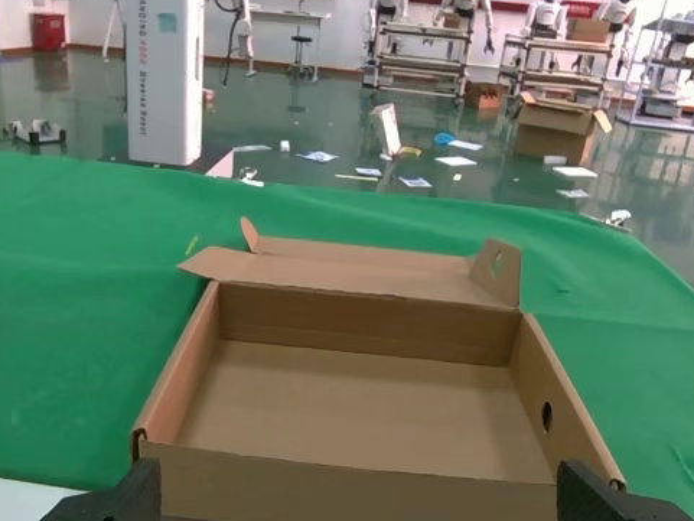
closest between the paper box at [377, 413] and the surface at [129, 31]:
the paper box at [377, 413]
